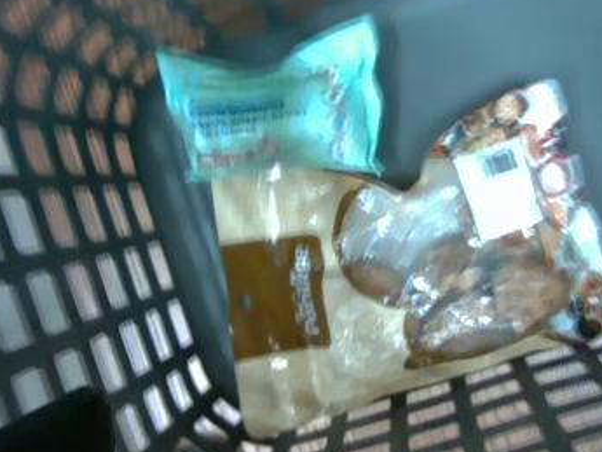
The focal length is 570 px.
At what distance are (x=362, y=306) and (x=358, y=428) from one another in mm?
68

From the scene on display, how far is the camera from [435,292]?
325 mm

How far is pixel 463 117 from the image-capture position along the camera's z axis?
1.087 feet

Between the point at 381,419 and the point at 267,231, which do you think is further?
the point at 267,231

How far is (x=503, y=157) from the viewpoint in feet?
1.041

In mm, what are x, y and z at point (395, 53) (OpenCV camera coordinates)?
(58, -105, 339)

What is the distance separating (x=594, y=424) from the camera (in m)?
0.237

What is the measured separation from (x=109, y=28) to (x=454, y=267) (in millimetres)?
218

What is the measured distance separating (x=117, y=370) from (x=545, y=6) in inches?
12.10

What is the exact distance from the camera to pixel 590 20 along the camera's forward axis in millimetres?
314

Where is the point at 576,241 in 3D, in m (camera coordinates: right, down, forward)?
(0.160, 0.009, 0.308)

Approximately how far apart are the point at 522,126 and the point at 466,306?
0.365 ft

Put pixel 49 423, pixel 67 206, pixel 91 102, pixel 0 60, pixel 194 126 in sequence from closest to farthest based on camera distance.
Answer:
pixel 49 423
pixel 0 60
pixel 67 206
pixel 91 102
pixel 194 126

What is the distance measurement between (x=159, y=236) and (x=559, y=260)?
0.763 feet

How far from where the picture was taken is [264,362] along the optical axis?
347 millimetres

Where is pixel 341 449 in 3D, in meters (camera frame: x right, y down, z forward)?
(0.022, 0.119, 0.303)

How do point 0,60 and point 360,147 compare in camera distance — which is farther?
point 360,147

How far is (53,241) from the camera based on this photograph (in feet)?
0.883

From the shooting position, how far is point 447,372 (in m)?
0.322

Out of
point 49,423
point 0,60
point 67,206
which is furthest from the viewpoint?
point 67,206

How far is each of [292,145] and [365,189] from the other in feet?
0.165

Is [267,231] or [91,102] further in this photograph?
[267,231]

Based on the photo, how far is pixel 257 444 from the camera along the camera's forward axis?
33.7 centimetres
